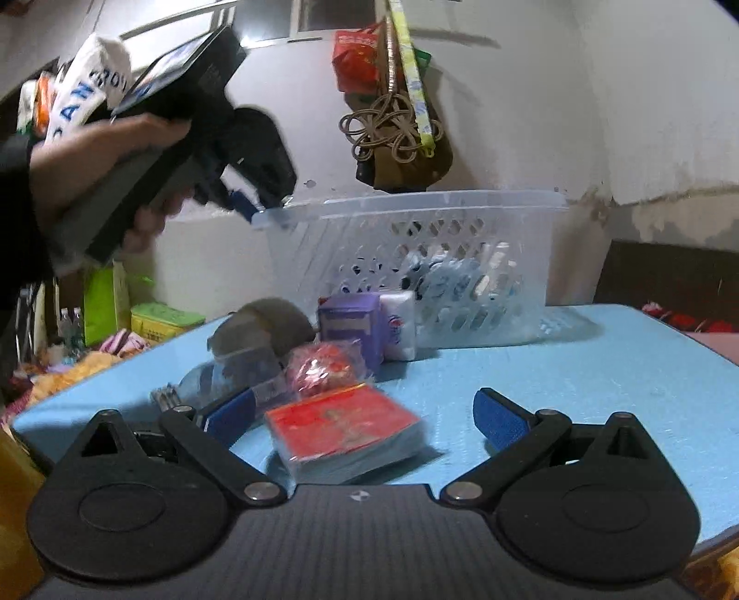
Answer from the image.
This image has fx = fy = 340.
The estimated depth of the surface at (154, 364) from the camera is 29.2 cm.
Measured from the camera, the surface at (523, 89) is 103.8 cm away.
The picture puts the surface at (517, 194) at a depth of 23.5 cm.
